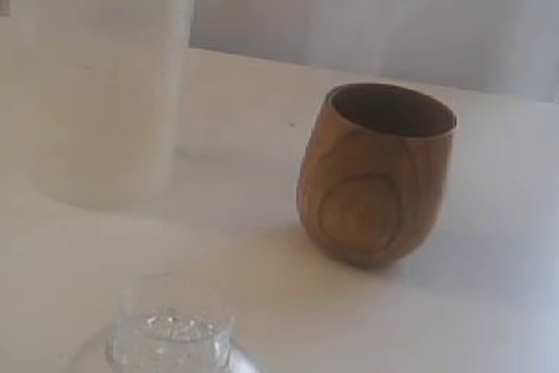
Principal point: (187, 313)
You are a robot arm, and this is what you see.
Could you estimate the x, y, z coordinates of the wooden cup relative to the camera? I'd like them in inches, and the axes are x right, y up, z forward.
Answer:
(3.6, 2.9, 17.2)
